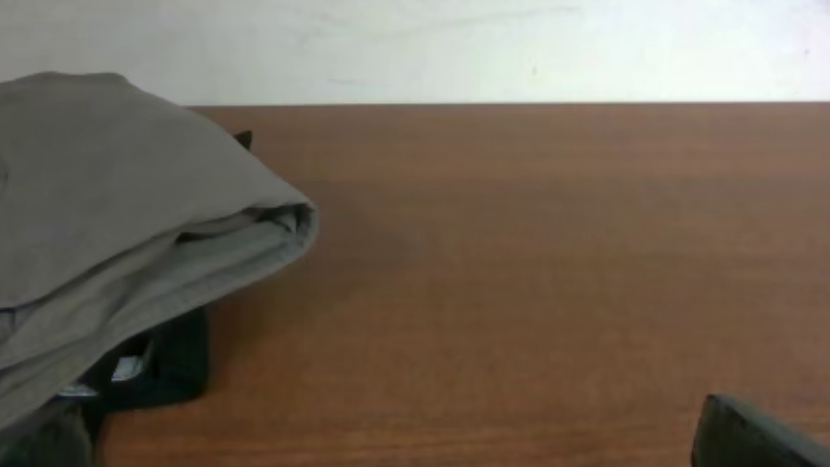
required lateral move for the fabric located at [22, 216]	left
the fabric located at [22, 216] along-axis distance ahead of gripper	20.2 cm
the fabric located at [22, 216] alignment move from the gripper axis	left 18.5 cm / down 6.5 cm
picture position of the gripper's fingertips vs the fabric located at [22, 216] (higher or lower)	lower
